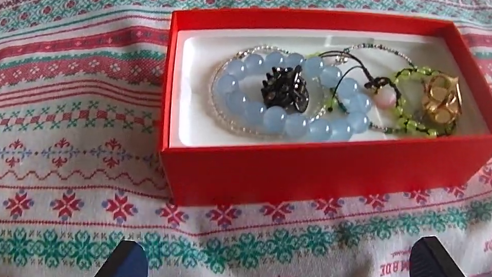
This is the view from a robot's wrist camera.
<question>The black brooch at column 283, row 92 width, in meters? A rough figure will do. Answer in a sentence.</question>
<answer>Measured across, the black brooch at column 283, row 92 comes to 0.02 meters.</answer>
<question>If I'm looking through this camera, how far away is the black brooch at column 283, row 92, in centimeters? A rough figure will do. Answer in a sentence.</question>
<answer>The camera is separated from the black brooch at column 283, row 92 by 19 centimeters.</answer>
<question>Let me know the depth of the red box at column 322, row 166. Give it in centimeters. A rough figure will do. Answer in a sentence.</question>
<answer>Relative to the camera, the red box at column 322, row 166 sits at a depth of 18 centimeters.</answer>
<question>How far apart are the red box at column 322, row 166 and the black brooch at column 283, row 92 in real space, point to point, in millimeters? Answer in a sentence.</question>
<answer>distance from the red box at column 322, row 166 to the black brooch at column 283, row 92 is roughly 42 millimeters</answer>
